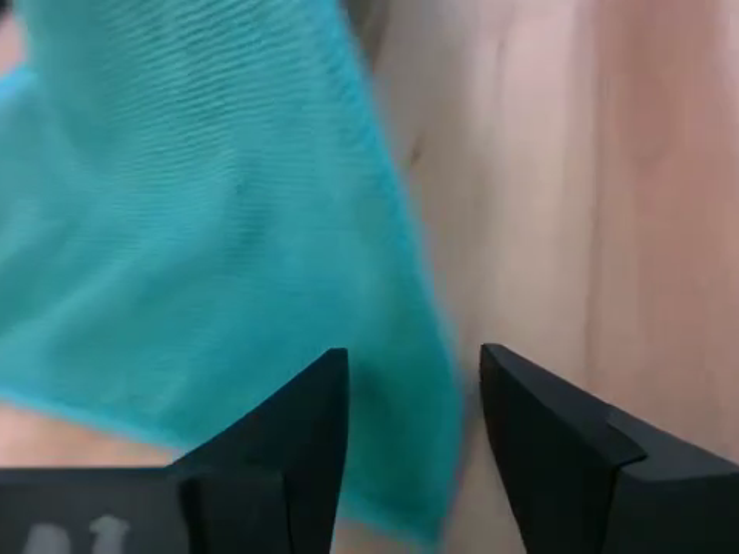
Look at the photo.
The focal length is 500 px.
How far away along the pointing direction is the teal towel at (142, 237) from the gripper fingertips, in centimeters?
About 5.0 cm.
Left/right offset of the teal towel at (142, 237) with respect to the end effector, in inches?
Left by 3.1 in.
